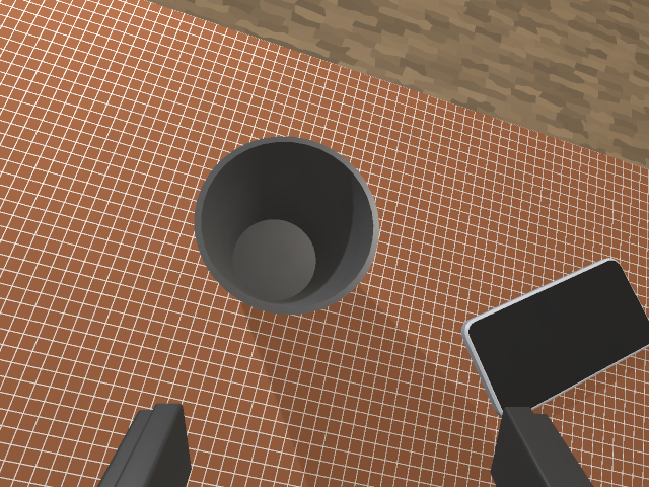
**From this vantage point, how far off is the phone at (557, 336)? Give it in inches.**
12.1

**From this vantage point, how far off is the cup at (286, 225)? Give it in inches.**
11.5

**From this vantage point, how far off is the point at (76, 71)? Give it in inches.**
11.6

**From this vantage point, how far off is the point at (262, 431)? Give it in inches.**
10.3

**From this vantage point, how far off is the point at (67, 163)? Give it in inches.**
11.0

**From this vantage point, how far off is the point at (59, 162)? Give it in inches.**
10.9

